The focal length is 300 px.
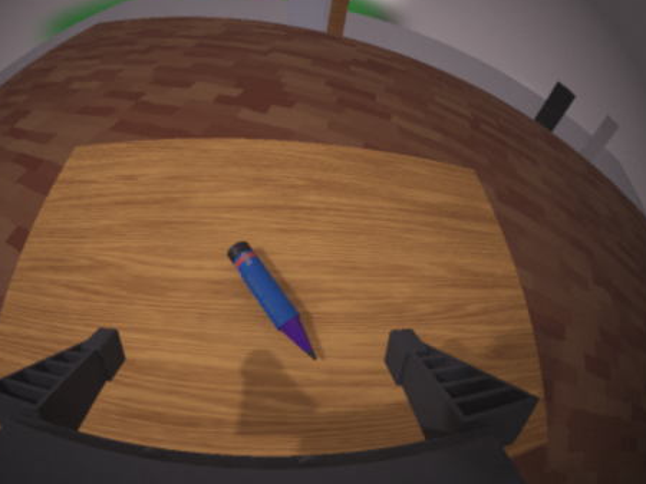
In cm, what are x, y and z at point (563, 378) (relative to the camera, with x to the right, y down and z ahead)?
(25.3, 12.7, 21.8)

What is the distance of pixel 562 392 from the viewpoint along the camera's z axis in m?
0.209

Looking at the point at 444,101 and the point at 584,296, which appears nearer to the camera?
the point at 584,296

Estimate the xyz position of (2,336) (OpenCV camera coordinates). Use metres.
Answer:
(-0.256, 0.072, 0.132)

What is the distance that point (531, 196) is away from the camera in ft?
1.192

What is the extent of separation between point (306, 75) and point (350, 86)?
0.223 feet

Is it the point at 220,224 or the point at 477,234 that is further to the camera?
the point at 477,234

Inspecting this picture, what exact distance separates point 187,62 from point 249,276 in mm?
406

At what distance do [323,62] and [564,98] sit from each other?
181.8 centimetres

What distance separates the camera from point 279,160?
28.7 centimetres

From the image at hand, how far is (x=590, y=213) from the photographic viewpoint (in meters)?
0.406

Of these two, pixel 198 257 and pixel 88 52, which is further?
pixel 88 52

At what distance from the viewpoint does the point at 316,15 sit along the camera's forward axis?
988 mm

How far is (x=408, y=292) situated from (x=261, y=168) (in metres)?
0.171

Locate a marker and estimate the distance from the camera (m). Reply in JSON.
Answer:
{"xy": [269, 295], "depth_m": 0.189}

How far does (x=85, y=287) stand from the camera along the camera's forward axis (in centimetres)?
17.7

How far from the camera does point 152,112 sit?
0.305 m

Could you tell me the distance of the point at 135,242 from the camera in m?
0.208
